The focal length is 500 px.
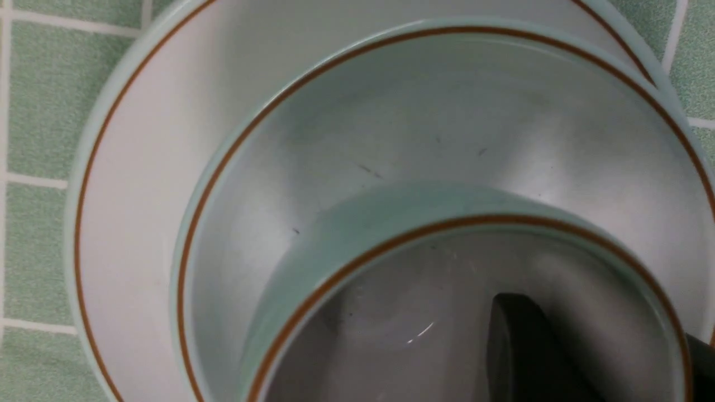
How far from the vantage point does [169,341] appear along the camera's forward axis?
0.144 m

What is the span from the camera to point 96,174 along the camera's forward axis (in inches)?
5.23

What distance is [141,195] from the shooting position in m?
0.136

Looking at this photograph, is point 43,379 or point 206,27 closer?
point 206,27

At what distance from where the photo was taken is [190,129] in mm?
137

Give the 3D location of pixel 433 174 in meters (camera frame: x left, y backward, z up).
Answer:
(-0.020, -0.138, 0.009)

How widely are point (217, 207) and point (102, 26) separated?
64 mm

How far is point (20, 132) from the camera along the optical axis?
0.149 metres

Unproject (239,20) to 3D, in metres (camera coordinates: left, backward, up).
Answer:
(0.031, -0.131, 0.048)

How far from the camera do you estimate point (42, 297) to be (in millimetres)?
159

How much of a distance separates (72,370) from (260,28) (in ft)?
0.405

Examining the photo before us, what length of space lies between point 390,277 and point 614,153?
0.235 feet

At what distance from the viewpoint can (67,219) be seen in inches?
5.30

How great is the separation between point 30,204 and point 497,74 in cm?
14.1

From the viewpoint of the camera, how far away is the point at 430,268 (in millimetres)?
132

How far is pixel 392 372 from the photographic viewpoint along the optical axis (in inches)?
5.30

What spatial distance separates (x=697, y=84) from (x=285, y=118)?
0.419ft

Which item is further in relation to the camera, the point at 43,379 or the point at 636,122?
the point at 43,379

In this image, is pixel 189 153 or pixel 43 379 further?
pixel 43 379

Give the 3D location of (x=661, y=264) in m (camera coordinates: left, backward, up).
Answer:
(-0.089, -0.150, -0.017)

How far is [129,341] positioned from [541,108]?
0.132 m
